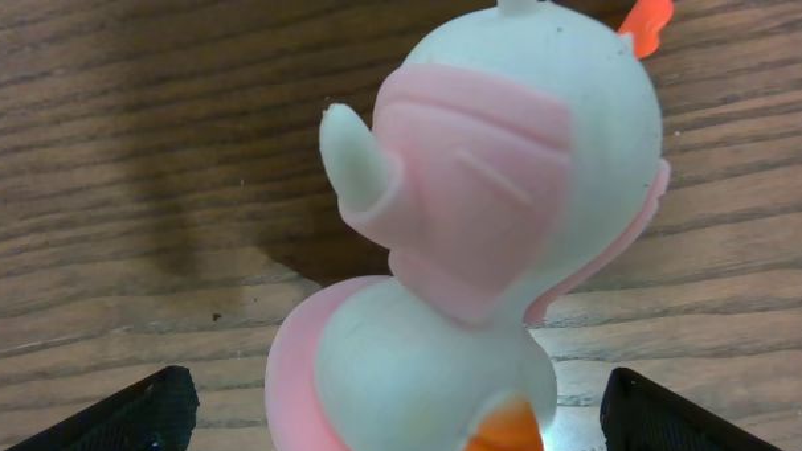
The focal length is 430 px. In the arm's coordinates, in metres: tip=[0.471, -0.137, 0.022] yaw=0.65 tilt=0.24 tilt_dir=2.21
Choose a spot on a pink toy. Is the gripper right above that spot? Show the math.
Pink toy: pixel (500, 180)
Where the gripper would land: (386, 391)
Offset right in the picture ≈ 0.017 m
Offset up in the picture ≈ 0.047 m
Picture right, in the arm's axes = (cos(yaw), sin(yaw)) = (cos(0.65), sin(0.65)) = (0.796, 0.605)
Picture up, in the arm's axes = (-sin(yaw), cos(yaw)) = (-0.605, 0.796)
Move = offset right × picture right + offset up × picture up = 0.017 × (0.796, 0.605) + 0.047 × (-0.605, 0.796) = (-0.015, 0.048) m
Target = tip + move = (0.471, -0.137) + (-0.015, 0.048) = (0.456, -0.089) m
Distance to move = √((-0.015)² + 0.048²) = 0.050 m
Lined up (within 0.02 m)? 0.050 ≥ 0.02, so no
